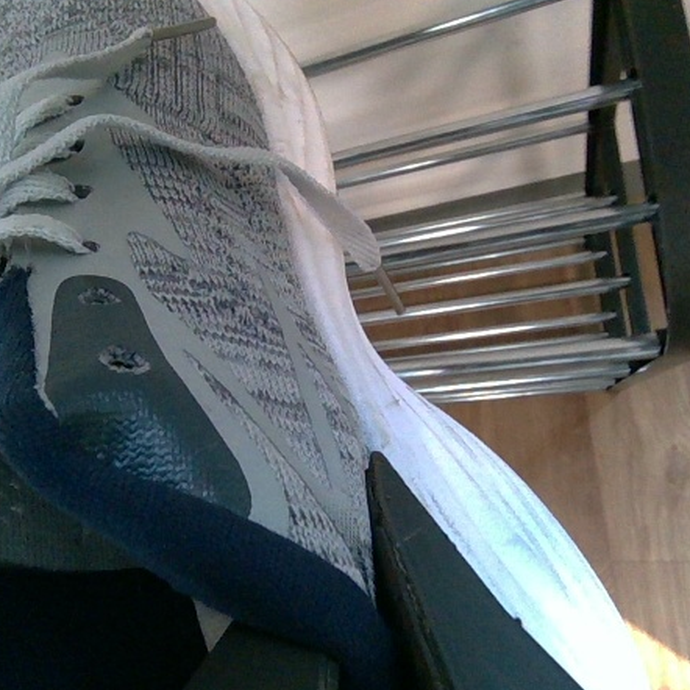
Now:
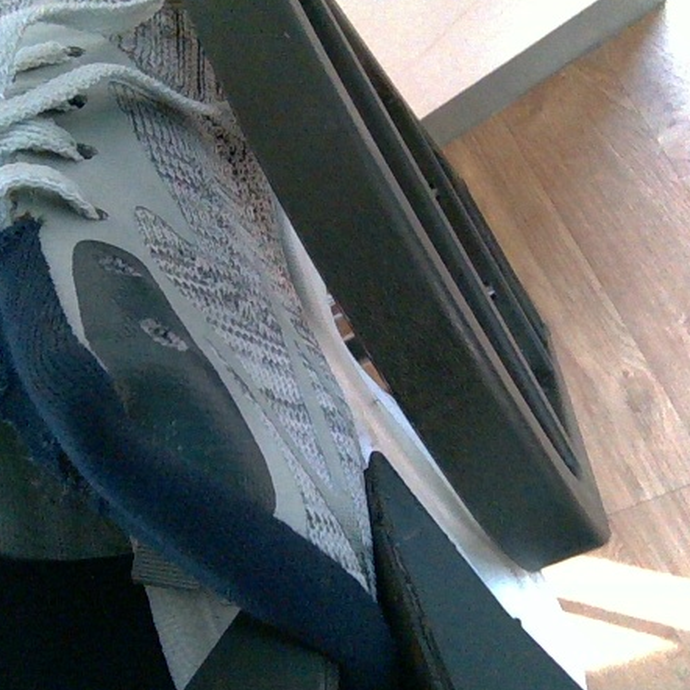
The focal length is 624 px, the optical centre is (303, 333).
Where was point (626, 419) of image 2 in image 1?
[660, 485]
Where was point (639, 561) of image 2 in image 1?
[623, 609]
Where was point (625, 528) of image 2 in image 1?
[621, 577]
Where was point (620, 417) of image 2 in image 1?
[655, 482]
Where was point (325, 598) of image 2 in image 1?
on the gripper
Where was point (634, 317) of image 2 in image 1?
out of view
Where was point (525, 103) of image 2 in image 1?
hidden
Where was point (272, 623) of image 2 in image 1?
on the gripper
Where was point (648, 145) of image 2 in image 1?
out of view
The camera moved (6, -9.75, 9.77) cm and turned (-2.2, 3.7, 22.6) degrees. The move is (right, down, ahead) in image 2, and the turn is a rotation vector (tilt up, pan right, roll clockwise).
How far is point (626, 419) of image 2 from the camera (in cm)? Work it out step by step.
Same point in image 1: (660, 485)
Lens distortion: small
Corrected for the turn = (660, 485) rotated by (2.2, -3.7, -22.6) degrees = (633, 321)
Parallax in y = 321 - 419 = -98 px
Pixels from centre = 321 - 333 = -12 px
Depth = (focal length · move down - pixels from centre · move ahead) / parallax = (624 · (-9.75) - (-12) · 9.77) / (-98) = (-6084 - (-117.24)) / (-98) = -5966.76 / (-98) = 60.9 cm
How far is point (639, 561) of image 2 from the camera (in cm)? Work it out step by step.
Same point in image 1: (623, 609)
Lens distortion: small
Corrected for the turn = (623, 609) rotated by (2.2, -3.7, -22.6) degrees = (643, 444)
Parallax in y = 444 - 561 = -117 px
Pixels from centre = 444 - 333 = 111 px
Depth = (focal length · move down - pixels from centre · move ahead) / parallax = (624 · (-9.75) - 111 · 9.77) / (-117) = (-6084 - 1084.47) / (-117) = -7168.47 / (-117) = 61.3 cm
